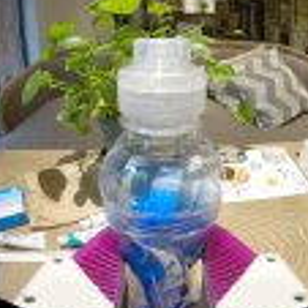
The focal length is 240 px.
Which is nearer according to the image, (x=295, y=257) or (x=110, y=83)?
(x=295, y=257)

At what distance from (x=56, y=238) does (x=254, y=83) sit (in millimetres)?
1077

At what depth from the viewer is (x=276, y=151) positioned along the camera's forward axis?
45.1 cm

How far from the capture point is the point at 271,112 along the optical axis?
101.3 cm

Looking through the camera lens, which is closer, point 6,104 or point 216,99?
point 6,104

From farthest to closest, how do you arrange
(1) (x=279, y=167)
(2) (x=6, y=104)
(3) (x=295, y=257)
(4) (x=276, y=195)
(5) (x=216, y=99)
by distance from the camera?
1. (5) (x=216, y=99)
2. (2) (x=6, y=104)
3. (1) (x=279, y=167)
4. (4) (x=276, y=195)
5. (3) (x=295, y=257)

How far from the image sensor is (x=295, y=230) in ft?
0.91

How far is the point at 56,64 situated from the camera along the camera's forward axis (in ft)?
4.18

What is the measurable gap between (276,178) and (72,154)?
40.9cm

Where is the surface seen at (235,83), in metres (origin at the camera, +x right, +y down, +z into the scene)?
(0.402, -0.344, 1.087)

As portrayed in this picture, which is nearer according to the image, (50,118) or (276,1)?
(50,118)

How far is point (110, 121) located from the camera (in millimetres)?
349

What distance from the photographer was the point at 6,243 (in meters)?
0.27

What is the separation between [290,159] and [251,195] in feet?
0.48

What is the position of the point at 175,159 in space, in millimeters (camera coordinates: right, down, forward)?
(9, 2, 94)

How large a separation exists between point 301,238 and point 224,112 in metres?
0.96

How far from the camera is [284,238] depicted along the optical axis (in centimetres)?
27.1

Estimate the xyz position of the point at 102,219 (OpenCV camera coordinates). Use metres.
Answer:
(-0.072, 0.092, 0.320)

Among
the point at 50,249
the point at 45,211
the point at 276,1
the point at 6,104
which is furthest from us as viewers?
the point at 276,1

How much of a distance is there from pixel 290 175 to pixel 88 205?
34.6 cm

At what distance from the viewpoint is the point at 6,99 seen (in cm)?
98.0

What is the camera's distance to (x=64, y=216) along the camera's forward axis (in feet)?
1.05

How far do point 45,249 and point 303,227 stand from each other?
356mm
